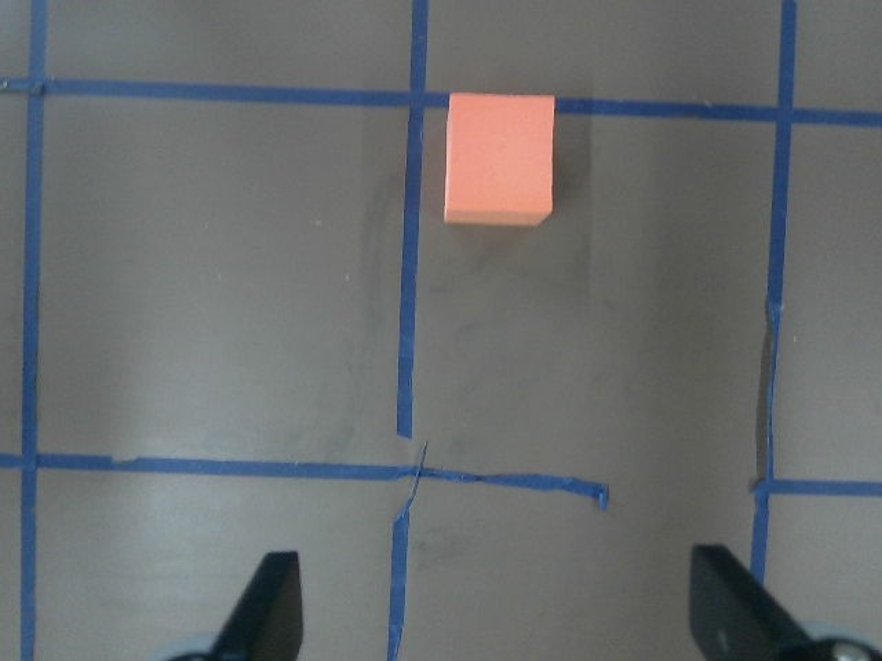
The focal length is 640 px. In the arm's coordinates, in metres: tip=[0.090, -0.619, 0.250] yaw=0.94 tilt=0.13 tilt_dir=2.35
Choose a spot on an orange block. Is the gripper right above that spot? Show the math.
Orange block: pixel (500, 134)
Going straight down, the gripper lands at: (459, 430)
Gap right in the picture ≈ 0.024 m
Gap up in the picture ≈ 0.170 m
Picture right, in the arm's axes = (cos(yaw), sin(yaw)) = (cos(0.94), sin(0.94)) = (0.590, 0.808)
Picture up, in the arm's axes = (-sin(yaw), cos(yaw)) = (-0.808, 0.590)
Move = gap right × picture right + gap up × picture up = 0.024 × (0.590, 0.808) + 0.170 × (-0.808, 0.590) = (-0.123, 0.120) m
Target = tip + move = (0.090, -0.619) + (-0.123, 0.120) = (-0.033, -0.499) m
Distance to move = √((-0.123)² + 0.120²) = 0.172 m
Lined up (within 0.02 m)? 0.172 ≥ 0.02, so no
